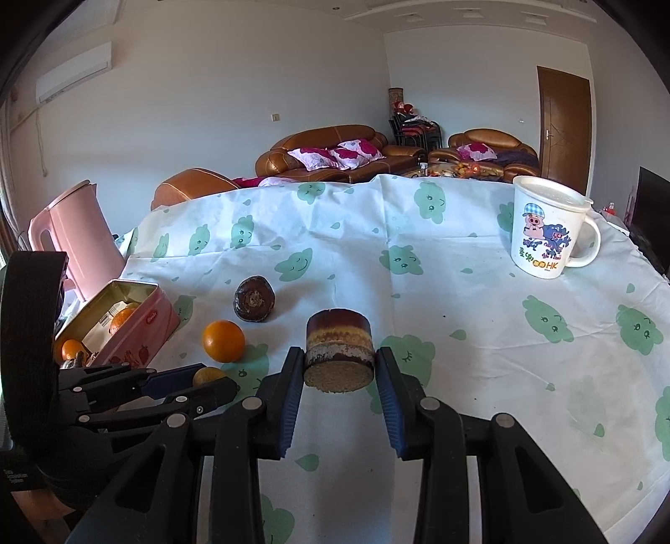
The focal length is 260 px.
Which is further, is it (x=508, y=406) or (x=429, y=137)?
(x=429, y=137)

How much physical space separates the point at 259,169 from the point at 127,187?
1.373m

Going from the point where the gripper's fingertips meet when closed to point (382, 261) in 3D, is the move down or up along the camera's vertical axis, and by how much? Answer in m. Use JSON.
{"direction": "up", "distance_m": 0.066}

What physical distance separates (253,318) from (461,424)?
0.195 metres

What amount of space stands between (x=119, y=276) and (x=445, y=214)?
0.590 meters

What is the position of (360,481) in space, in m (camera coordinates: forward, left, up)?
(0.109, -0.012, -0.104)

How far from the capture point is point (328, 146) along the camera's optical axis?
265.8cm

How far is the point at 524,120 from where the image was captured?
2394mm

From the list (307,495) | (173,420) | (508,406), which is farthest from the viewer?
(508,406)

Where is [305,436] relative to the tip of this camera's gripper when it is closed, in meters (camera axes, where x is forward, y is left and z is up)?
(0.007, 0.021, -0.053)

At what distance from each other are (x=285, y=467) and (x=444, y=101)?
459.1cm

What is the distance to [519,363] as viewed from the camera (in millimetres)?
151

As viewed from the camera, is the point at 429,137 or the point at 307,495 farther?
the point at 429,137

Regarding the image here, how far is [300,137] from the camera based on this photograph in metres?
2.510

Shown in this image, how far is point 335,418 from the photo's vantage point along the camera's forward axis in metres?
0.145

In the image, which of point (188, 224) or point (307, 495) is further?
point (188, 224)

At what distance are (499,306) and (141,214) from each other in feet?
8.454

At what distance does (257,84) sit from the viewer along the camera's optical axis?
2039 mm

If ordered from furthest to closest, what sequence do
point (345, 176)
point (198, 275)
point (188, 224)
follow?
point (345, 176)
point (188, 224)
point (198, 275)

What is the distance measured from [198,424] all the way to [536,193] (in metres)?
0.304

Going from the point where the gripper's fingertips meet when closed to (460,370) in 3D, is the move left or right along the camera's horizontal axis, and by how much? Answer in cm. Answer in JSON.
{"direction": "right", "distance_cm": 8.4}

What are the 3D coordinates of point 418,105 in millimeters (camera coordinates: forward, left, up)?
(3360, -1350, 3068)

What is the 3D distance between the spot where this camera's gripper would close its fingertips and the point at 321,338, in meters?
0.022

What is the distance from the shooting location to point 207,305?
25.3cm

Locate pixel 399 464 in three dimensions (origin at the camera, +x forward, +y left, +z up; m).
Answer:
(0.114, -0.033, -0.096)

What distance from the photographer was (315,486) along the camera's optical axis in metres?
0.110

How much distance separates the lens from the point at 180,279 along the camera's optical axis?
31.5cm
